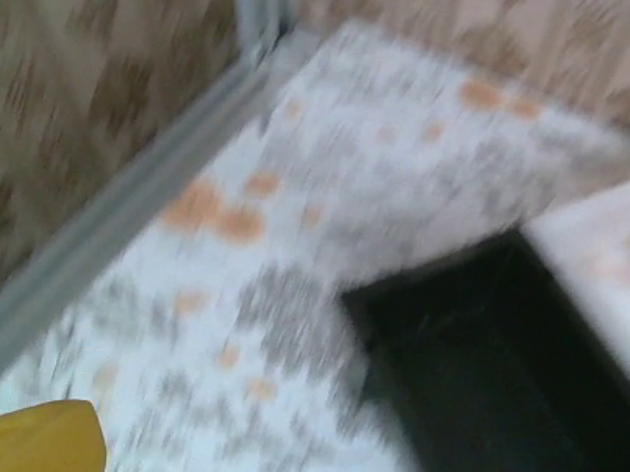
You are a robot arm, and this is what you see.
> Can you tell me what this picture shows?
It shows a blurry view of a dark, box-like container on a white surface patterned with grey and orange blotches.
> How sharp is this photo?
Quite blurry, as if from motion
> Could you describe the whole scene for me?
A dark open container sits on a white surface printed with grey and orange patches. Patterned brown and beige material runs along the top and left, with a grey strip edging the surface on the left. Something yellow with a rounded end pokes in at the bottom left corner.
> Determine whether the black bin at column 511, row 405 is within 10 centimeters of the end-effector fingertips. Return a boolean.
False
